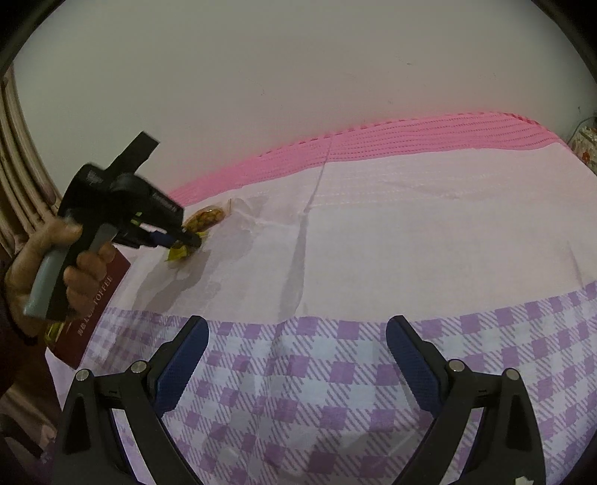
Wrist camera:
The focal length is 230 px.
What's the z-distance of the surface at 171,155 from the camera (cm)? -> 49.7 cm
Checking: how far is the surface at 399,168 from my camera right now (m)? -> 0.248 m
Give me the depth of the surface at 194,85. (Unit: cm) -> 36.4 cm
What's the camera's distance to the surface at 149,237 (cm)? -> 24.4 cm
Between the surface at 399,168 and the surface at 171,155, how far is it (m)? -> 0.545 m
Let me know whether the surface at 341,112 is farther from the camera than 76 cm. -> no
